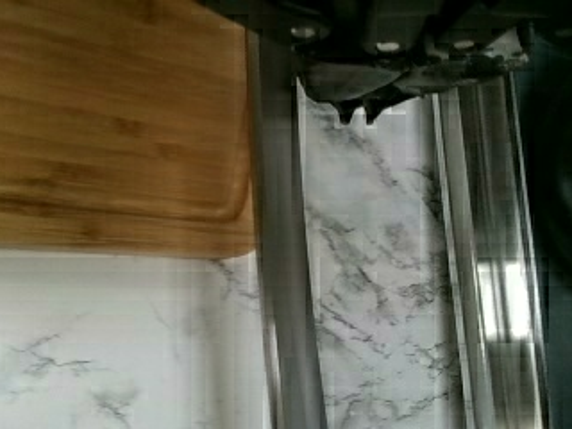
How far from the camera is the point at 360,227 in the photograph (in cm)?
31.3

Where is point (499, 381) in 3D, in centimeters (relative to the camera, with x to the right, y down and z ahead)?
(11.5, 9.0, 30.5)

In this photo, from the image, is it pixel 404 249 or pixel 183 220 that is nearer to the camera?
pixel 183 220

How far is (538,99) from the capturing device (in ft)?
1.076

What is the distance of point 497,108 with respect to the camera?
0.317 metres

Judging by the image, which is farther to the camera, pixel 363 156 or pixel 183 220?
pixel 363 156

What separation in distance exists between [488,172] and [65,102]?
0.225 metres

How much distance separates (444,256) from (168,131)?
0.191 meters

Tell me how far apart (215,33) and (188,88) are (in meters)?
0.032

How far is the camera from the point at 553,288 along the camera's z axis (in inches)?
13.04

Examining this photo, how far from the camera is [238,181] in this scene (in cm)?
25.1

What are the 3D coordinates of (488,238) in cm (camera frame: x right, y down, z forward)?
(11.3, 1.3, 31.3)

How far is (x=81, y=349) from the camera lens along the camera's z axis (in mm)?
224

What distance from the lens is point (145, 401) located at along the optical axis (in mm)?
235

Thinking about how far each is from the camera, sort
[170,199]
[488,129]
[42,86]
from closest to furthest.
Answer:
1. [42,86]
2. [170,199]
3. [488,129]

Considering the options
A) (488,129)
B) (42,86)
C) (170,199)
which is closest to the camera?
(42,86)

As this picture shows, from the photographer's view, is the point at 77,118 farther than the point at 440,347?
No

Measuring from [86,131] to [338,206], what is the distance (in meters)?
0.145

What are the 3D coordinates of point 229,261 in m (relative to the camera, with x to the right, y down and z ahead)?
(-0.027, 0.023, 0.265)

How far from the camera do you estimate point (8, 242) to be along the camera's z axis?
0.646ft

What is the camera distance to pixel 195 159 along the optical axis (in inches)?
9.46

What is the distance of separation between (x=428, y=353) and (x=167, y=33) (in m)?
0.226

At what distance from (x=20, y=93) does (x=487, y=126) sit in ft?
0.792
